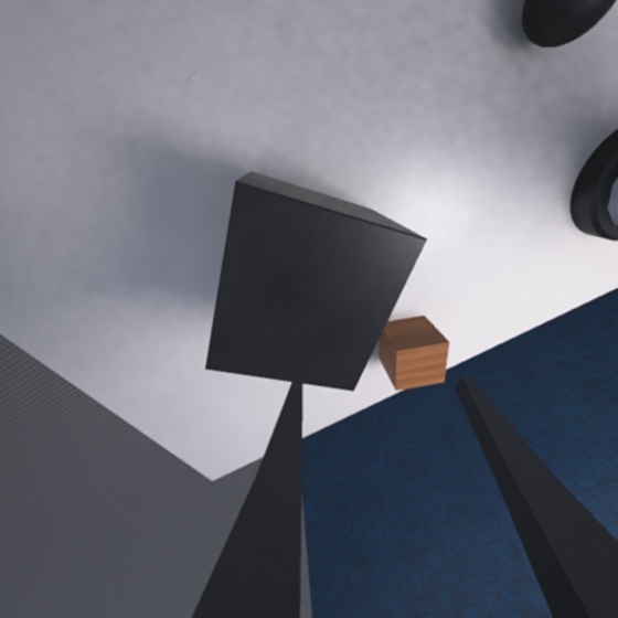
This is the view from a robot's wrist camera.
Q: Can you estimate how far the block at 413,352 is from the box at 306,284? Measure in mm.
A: 135 millimeters
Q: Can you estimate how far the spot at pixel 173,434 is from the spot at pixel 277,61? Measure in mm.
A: 344 millimeters
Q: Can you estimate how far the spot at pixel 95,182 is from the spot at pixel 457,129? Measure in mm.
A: 251 millimeters
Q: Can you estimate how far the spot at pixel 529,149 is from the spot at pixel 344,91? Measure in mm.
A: 145 millimeters
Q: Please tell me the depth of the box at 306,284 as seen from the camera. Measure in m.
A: 0.139 meters
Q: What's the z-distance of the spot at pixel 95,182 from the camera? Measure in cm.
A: 18.8 centimeters
